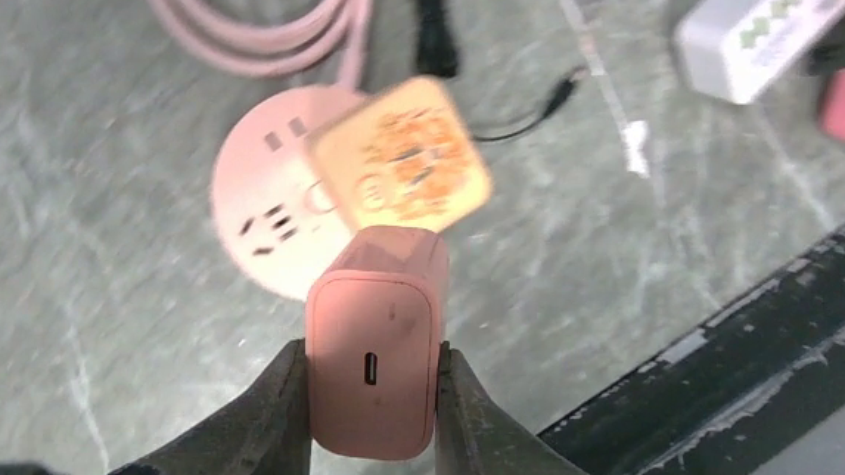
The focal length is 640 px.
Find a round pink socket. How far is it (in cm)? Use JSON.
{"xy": [285, 233], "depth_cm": 29.7}
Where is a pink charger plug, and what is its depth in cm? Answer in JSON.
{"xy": [379, 292], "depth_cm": 12.5}
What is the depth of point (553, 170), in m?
0.352
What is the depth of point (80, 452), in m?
0.329
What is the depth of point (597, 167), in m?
0.358
